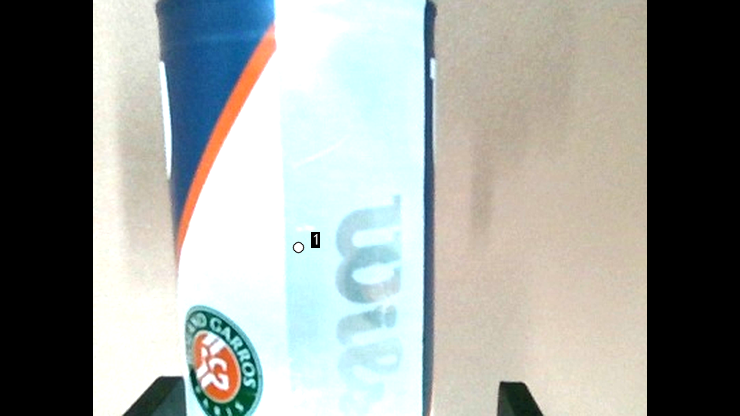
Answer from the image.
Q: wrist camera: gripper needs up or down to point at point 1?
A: Head up to aim at point 1.
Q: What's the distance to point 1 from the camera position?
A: It's 4.7 in away.
